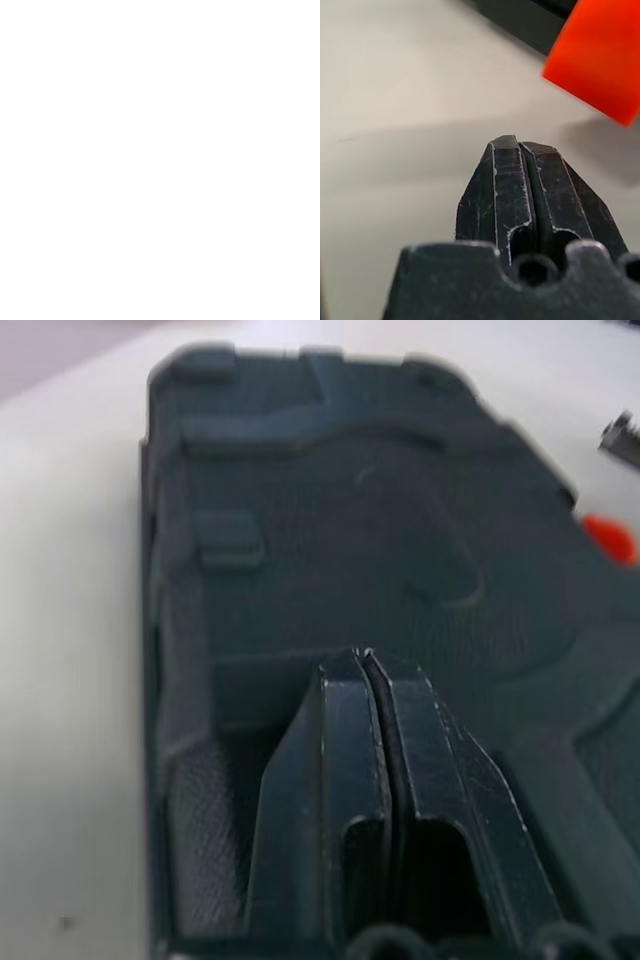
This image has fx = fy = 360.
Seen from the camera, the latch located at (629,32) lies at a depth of 3 inches.
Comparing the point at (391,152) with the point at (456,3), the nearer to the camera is the point at (391,152).
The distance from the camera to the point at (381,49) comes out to 6 inches.
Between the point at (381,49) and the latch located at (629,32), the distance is 4 inches.
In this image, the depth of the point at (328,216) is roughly 5 inches.
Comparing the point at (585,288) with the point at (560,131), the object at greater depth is the point at (560,131).
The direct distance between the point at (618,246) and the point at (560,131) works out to 3 inches.
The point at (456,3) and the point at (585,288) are 6 inches apart.
